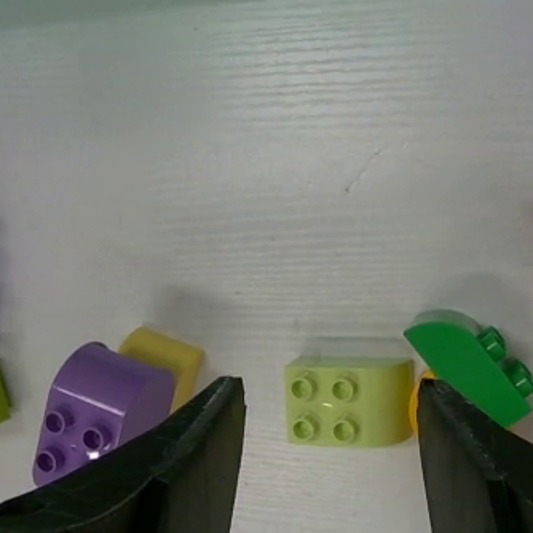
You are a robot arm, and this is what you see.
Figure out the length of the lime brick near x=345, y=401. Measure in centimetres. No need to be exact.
5 centimetres
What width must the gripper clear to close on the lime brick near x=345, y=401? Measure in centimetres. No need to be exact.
3 centimetres
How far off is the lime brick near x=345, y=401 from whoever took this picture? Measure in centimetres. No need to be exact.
24 centimetres
